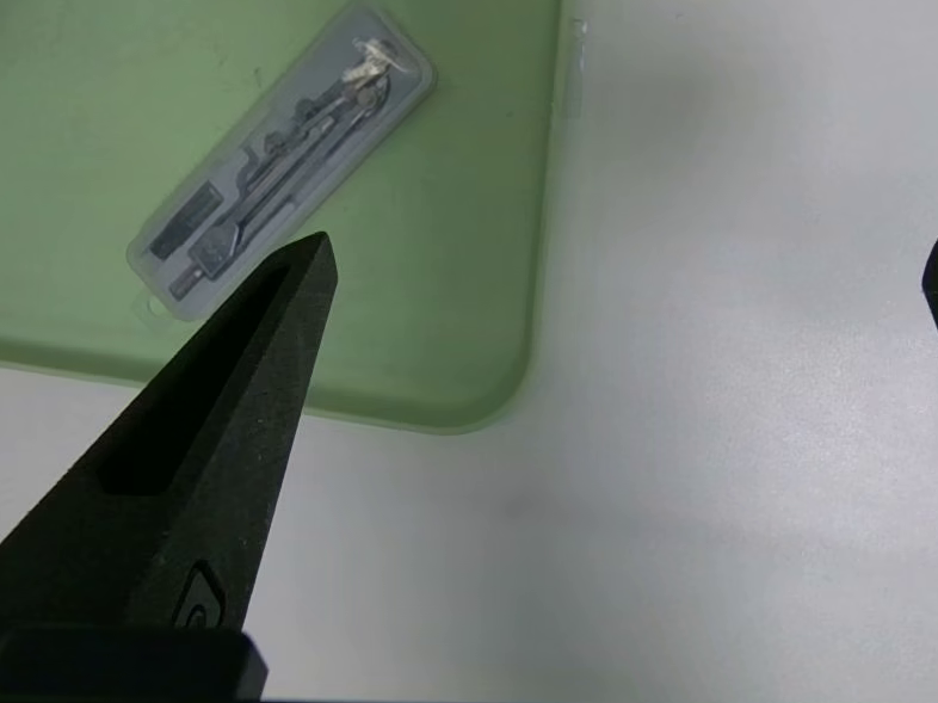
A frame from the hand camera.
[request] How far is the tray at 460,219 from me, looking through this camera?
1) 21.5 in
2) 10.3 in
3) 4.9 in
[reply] 2
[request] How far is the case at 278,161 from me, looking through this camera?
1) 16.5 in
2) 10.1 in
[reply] 2
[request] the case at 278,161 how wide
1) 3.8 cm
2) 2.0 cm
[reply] 1
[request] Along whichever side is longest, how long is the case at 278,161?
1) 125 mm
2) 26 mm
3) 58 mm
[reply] 1
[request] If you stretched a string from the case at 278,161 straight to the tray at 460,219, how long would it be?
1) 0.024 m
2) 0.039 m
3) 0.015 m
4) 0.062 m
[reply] 4
